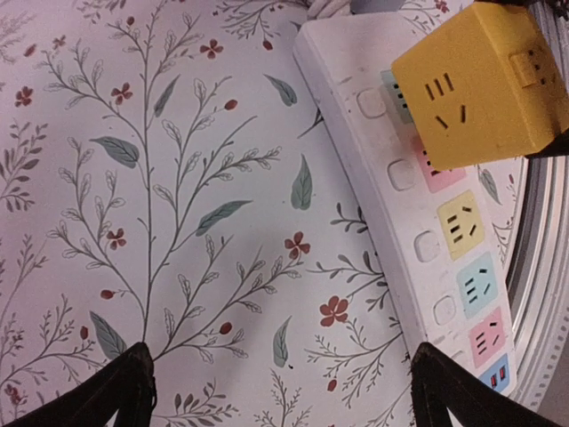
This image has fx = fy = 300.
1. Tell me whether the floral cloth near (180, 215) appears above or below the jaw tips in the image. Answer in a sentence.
The floral cloth near (180, 215) appears above the jaw tips in the image.
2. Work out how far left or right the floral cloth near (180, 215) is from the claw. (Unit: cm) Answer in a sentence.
The lateral move that lines the hand up with the floral cloth near (180, 215) is 5.6cm left.
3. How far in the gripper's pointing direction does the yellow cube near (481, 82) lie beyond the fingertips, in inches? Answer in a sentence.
Along the gripper's pointing direction, the yellow cube near (481, 82) lies ahead of the fingertips by 1.4in.
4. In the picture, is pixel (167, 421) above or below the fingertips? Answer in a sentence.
In the picture, pixel (167, 421) is below the fingertips.
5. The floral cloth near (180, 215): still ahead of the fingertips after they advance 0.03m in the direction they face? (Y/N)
Y
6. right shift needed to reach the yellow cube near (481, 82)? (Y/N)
Y
